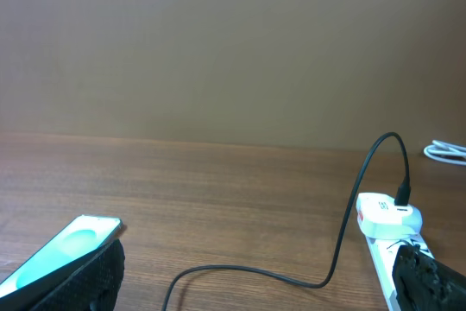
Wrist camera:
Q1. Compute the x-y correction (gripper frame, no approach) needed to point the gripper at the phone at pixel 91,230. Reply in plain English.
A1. Go 222 mm left and 170 mm down.

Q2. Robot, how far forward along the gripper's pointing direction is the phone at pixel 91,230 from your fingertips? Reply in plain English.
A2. Something like 217 mm.

